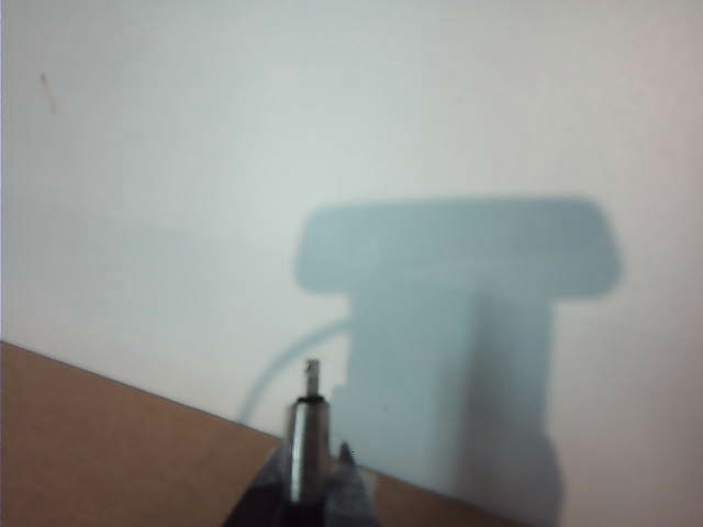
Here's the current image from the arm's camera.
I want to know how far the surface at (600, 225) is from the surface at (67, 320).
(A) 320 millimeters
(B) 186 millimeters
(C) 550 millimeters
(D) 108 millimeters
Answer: (B) 186 millimeters
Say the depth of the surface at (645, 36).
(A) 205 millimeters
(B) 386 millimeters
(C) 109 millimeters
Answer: (C) 109 millimeters
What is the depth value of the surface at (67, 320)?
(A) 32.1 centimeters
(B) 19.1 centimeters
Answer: (B) 19.1 centimeters
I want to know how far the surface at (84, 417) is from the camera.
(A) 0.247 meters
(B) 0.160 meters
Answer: (B) 0.160 meters
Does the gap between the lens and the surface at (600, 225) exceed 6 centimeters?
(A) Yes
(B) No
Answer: (A) Yes
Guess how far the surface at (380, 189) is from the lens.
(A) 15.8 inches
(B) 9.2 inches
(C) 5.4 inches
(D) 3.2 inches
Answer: (C) 5.4 inches
